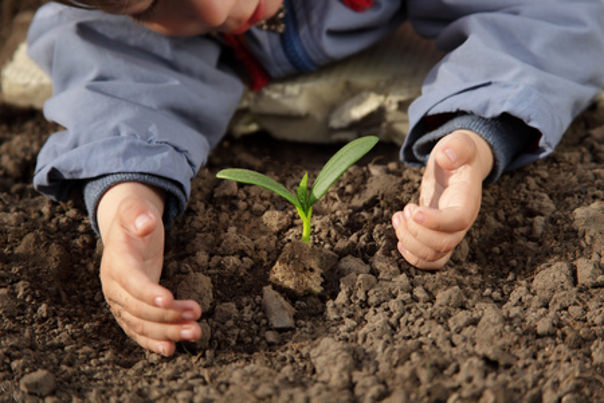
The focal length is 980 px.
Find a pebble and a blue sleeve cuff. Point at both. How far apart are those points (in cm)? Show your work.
Pebble: pixel (277, 309), depth ≈ 67.5 cm
Blue sleeve cuff: pixel (490, 130), depth ≈ 74.9 cm
Gap in the image plane ≈ 20.5 cm
Depth gap = 74.9 - 67.5 = 7.4 cm
Distance = √(gap in the image plane² + depth gap²) = √(20.5² + 7.4²) = 21.8 cm
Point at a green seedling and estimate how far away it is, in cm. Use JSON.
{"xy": [304, 190], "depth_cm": 70.5}
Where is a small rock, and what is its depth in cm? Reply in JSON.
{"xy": [302, 267], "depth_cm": 69.3}
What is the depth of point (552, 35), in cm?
78.8
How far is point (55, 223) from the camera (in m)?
0.775
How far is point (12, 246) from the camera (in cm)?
75.0
